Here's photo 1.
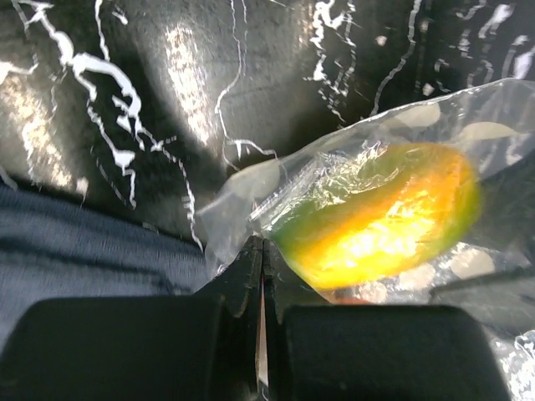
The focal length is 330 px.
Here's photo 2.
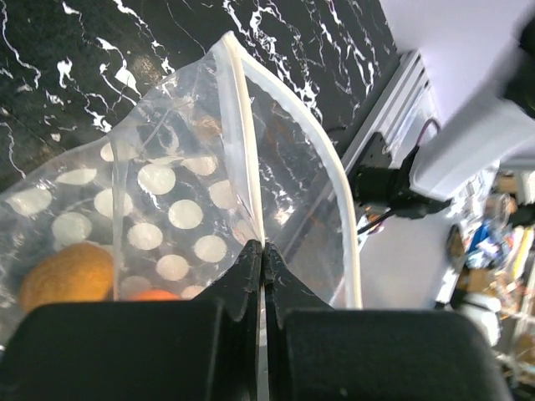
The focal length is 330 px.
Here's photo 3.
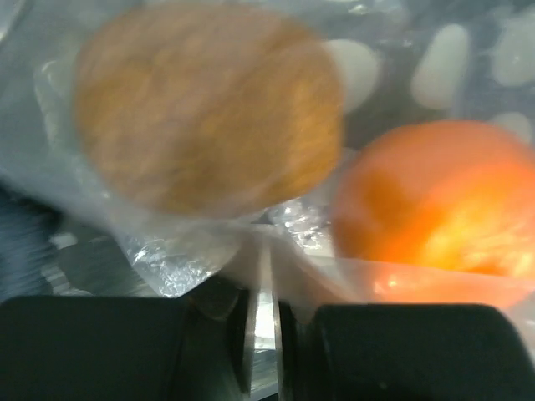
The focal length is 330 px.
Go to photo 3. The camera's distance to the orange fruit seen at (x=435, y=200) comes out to 110 mm.
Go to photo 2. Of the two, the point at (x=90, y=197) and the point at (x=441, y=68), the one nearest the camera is the point at (x=90, y=197).
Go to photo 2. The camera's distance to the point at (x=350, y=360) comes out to 31 mm.
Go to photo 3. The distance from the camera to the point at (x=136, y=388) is 33 mm.
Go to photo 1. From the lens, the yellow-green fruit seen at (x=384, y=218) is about 146 mm away.
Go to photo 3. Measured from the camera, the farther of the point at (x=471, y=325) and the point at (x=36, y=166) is the point at (x=36, y=166).
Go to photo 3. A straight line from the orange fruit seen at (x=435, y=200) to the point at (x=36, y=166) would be 136 mm long.
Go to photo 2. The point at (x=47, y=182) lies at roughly 261 mm from the camera.
